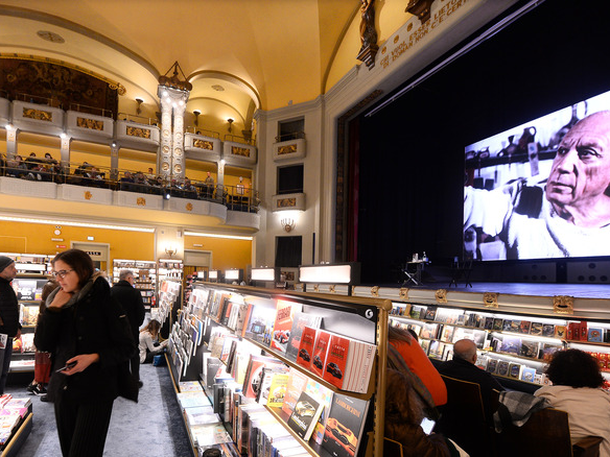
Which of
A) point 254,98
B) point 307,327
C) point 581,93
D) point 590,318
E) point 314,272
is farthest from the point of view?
point 254,98

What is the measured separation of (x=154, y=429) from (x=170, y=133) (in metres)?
13.3

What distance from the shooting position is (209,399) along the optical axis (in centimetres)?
351

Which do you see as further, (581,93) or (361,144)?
(361,144)

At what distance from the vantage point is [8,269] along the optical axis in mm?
3559

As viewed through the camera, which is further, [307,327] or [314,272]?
[314,272]

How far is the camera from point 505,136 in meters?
9.31

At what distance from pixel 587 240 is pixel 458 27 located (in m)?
4.80

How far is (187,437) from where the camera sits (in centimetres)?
340

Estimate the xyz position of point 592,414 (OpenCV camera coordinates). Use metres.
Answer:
(1.64, 1.07, 2.23)

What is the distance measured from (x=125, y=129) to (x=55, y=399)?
49.5 feet

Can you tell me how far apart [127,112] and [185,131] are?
339 centimetres

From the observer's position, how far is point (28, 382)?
4651 mm

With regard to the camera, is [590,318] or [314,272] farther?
[590,318]

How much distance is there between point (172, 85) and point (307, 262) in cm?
892

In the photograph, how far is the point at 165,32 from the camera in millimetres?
13277

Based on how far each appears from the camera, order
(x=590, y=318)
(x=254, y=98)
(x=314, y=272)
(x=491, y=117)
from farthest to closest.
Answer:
(x=254, y=98)
(x=491, y=117)
(x=590, y=318)
(x=314, y=272)

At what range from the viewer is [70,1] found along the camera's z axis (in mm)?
12033

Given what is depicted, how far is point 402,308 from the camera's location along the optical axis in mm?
6827

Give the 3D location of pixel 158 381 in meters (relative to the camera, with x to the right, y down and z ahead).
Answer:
(-2.15, 2.23, 5.15)

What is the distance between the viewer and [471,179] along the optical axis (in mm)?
10296

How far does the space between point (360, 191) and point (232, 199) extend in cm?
503

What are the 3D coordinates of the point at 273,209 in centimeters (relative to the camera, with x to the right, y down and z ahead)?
(-129, -75, 1417)
